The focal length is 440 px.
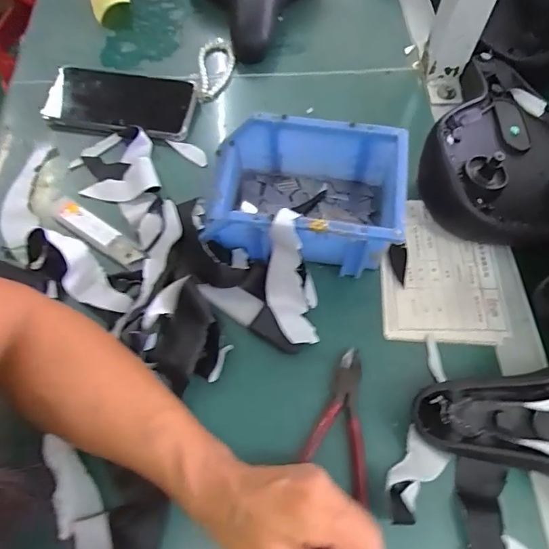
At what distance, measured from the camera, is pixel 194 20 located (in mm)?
593

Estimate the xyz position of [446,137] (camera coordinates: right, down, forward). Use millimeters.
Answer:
(161, -128, 412)

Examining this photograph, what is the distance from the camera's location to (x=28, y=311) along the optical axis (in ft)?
1.06

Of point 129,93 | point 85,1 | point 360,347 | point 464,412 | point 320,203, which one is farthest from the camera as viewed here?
point 85,1

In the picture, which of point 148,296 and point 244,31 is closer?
point 148,296

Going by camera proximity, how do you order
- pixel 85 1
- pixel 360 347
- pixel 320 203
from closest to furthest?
pixel 360 347 < pixel 320 203 < pixel 85 1

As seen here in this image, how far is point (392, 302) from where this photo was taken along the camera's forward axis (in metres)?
0.40

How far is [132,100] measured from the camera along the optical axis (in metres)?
0.52

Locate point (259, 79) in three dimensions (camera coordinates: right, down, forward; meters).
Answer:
(-0.019, -0.245, 0.556)

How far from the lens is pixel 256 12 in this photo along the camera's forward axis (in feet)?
1.78

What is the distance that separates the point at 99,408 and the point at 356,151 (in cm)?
31.3

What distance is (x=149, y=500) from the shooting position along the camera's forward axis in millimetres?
339

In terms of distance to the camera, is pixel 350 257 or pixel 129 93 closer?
pixel 350 257

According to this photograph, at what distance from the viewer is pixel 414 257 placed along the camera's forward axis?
42.2 centimetres

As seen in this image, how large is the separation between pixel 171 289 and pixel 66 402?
12.2 cm

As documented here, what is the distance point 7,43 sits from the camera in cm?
145.2

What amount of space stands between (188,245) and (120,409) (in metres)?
0.16

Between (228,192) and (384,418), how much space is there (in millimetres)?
242

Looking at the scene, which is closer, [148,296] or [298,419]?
[298,419]

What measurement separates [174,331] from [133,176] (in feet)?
0.59

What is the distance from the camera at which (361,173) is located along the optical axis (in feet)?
1.47

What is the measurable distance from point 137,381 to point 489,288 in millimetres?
322

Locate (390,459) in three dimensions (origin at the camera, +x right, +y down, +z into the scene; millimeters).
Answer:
(91, 146, 349)
